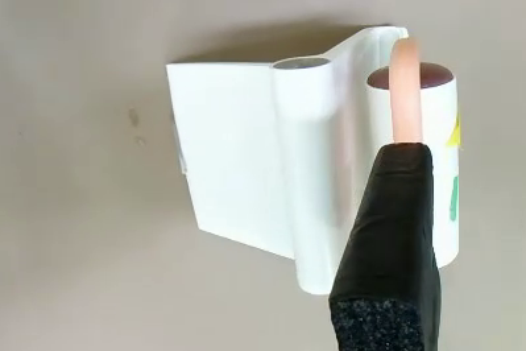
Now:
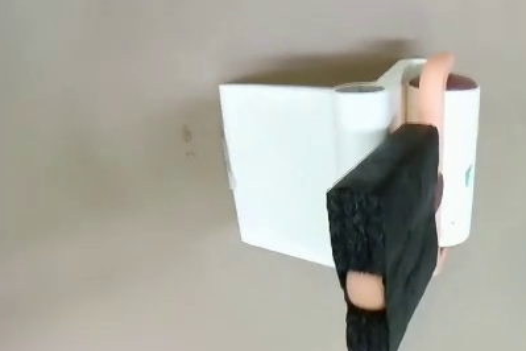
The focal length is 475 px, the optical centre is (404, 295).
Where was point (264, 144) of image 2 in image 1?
[212, 127]
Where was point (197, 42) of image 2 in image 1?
[140, 22]
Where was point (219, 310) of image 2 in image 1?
[181, 300]
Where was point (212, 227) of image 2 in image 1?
[168, 215]
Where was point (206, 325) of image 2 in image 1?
[168, 315]
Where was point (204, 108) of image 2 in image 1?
[151, 91]
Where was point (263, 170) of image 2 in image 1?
[213, 155]
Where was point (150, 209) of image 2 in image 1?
[102, 198]
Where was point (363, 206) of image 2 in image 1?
moved
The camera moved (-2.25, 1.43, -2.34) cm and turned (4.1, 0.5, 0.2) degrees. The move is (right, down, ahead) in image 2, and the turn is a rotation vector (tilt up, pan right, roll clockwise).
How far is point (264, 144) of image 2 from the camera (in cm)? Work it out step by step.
Match in image 1: (212, 127)
Lens distortion: too large to triangulate
Estimated depth ≈ 24.8 cm
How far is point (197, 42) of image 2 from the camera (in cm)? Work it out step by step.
Match in image 1: (140, 22)
Lens distortion: too large to triangulate
Estimated depth ≈ 22.1 cm
